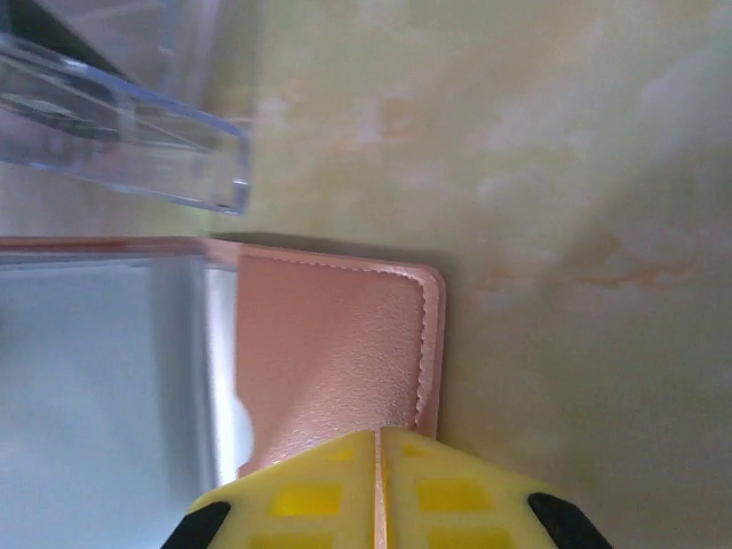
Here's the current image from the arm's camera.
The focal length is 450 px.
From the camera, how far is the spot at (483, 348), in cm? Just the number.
8.5
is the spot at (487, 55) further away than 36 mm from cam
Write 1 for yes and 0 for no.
1
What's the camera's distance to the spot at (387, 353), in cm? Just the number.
9.2
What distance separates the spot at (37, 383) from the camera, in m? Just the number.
0.097
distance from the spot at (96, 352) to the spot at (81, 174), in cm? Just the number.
10.6
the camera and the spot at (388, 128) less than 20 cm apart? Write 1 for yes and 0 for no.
1
